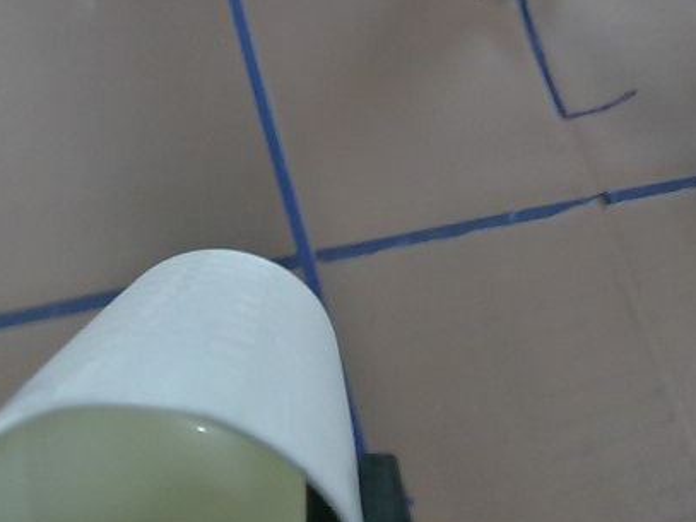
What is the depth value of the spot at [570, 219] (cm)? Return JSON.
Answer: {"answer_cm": 62.2}
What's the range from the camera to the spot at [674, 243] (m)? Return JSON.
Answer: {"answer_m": 0.644}
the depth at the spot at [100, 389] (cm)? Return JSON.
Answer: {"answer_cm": 12.0}
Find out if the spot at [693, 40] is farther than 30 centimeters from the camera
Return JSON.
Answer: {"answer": true}
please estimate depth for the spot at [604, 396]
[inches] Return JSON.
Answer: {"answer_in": 22.7}
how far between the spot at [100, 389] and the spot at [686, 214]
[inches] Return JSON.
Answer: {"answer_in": 24.6}
